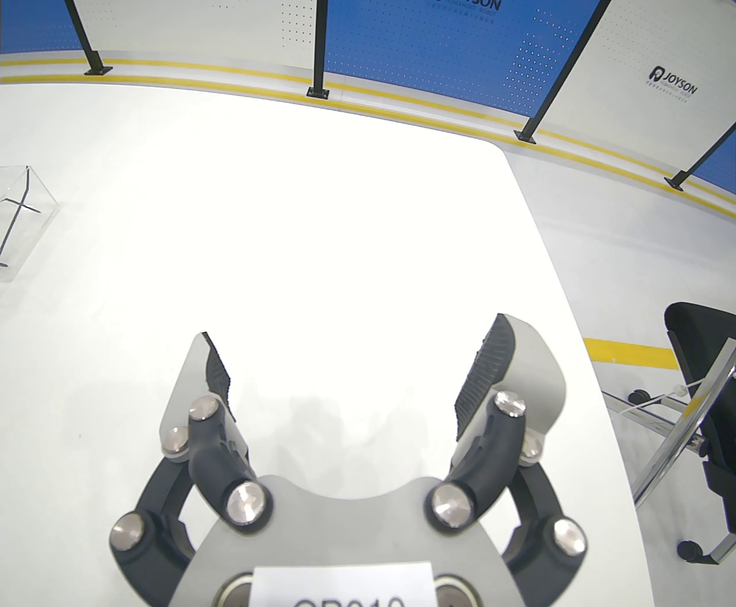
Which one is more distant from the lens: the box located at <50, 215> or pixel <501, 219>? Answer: pixel <501, 219>
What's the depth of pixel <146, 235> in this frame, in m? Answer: ~0.244 meters
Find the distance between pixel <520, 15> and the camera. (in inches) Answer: ~55.3 inches
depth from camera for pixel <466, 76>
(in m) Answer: ~1.690 meters
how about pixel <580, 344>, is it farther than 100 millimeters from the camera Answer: yes
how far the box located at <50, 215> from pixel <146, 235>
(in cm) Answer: ~9.6 centimeters
